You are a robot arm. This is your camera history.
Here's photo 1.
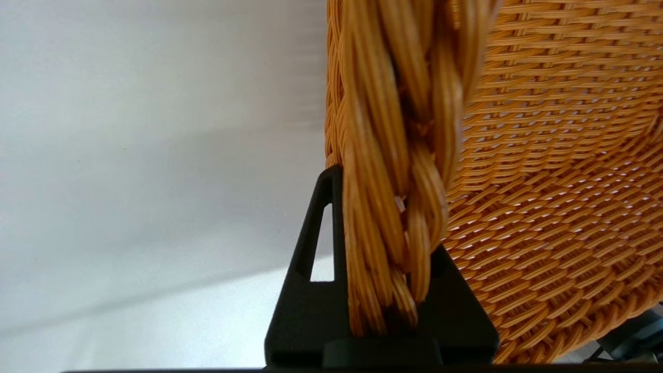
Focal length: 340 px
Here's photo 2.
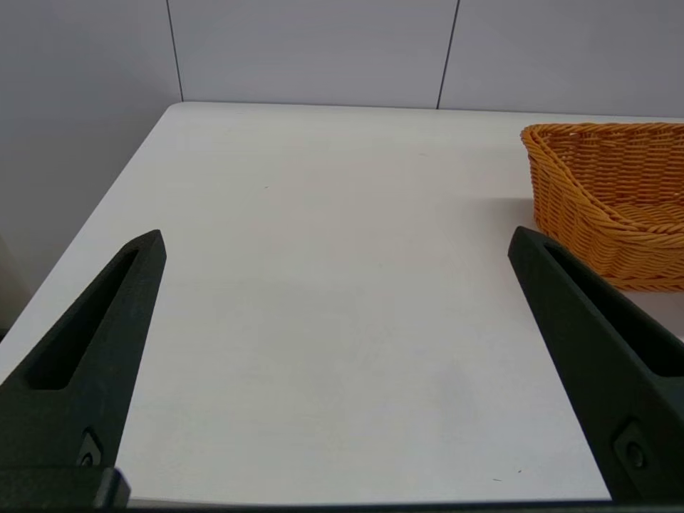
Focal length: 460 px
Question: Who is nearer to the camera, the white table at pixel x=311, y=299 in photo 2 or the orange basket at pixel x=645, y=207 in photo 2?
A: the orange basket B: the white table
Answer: B

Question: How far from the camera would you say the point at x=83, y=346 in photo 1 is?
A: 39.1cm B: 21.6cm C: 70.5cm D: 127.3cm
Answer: B

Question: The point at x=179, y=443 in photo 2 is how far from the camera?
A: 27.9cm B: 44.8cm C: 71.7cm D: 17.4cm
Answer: A

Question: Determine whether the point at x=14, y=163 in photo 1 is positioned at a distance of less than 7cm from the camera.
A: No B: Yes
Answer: A

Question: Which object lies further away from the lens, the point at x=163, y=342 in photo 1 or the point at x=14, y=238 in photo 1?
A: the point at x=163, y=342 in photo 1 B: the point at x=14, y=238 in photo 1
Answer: A

